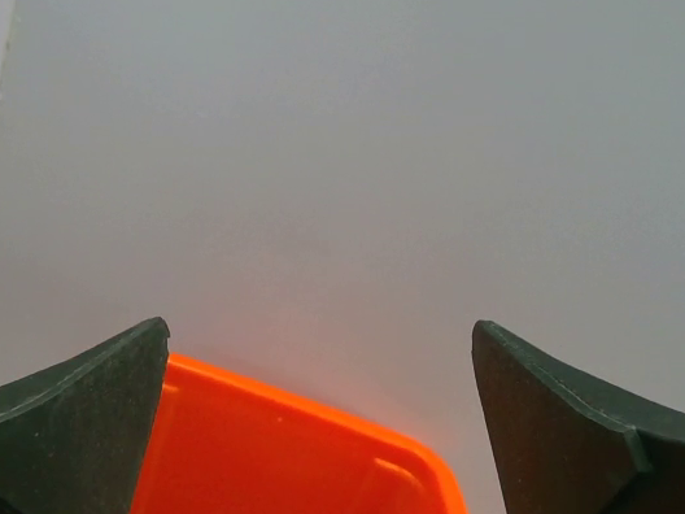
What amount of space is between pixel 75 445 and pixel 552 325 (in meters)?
0.37

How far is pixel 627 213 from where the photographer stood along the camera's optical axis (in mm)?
370

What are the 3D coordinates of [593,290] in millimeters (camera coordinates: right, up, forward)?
(191, -25, 383)

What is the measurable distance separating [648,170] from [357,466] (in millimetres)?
321

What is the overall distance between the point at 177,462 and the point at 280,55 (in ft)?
1.14

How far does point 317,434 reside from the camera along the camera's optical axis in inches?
16.48

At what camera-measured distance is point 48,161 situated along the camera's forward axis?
474 millimetres

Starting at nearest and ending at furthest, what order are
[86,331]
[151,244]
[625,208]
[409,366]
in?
[625,208] < [409,366] < [151,244] < [86,331]

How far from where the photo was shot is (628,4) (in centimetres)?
35.2

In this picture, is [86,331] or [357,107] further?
[86,331]

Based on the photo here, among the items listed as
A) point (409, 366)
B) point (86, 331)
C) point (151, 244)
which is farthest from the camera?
point (86, 331)

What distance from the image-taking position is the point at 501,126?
0.38m

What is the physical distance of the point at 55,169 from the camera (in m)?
0.47

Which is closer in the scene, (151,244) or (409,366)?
(409,366)

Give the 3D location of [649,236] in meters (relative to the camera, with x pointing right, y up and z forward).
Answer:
(0.224, 0.015, 0.369)

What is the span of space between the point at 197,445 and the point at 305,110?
0.951 feet

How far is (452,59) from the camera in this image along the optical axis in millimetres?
384

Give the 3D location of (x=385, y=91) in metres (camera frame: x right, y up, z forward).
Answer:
(0.034, 0.129, 0.398)

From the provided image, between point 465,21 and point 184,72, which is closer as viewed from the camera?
point 465,21

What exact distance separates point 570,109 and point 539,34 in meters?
0.06

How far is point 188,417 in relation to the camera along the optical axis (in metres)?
0.41

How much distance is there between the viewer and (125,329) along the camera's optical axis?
1.583 ft

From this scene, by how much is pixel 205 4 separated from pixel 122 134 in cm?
13.3
